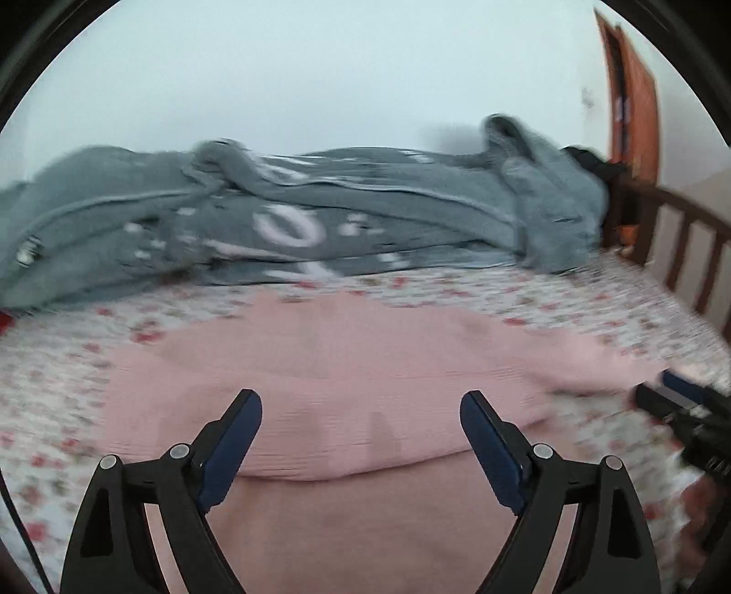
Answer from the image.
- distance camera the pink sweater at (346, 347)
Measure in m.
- 0.278 m
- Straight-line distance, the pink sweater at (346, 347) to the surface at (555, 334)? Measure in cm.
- 23.6 cm
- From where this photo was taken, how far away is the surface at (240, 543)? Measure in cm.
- 10.5 cm
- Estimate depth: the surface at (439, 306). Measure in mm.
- 359 mm
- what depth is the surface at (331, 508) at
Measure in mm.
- 135 mm
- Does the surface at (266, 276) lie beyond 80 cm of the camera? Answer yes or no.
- no
